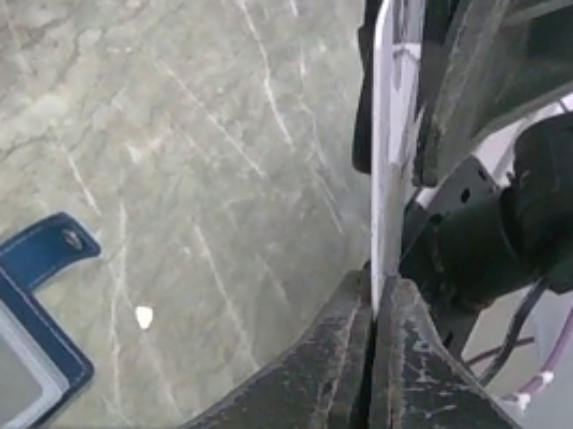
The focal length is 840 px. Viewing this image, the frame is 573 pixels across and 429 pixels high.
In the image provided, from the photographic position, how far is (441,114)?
0.480ft

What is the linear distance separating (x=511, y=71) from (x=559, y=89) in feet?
0.06

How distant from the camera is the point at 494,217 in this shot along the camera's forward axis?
0.49 metres

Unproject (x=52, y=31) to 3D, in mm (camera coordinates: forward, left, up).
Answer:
(416, 109, 87)

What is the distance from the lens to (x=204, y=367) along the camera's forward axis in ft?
1.31

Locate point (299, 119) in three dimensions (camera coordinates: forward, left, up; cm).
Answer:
(51.0, -0.9, 5.8)

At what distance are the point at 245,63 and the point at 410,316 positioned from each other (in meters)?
0.39

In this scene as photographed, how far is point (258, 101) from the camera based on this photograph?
490 mm

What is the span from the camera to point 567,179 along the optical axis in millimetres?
430

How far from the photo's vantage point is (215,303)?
41.7cm

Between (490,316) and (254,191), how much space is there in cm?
18.5

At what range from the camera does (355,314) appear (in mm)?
129

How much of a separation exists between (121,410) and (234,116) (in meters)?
0.18

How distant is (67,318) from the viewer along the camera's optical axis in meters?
0.36

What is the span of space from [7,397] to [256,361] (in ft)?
0.42

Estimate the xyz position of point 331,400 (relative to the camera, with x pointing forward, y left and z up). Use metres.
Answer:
(0.093, -0.005, -0.020)

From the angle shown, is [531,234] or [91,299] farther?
[531,234]

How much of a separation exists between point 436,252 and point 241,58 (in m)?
0.17

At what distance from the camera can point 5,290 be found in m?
0.34
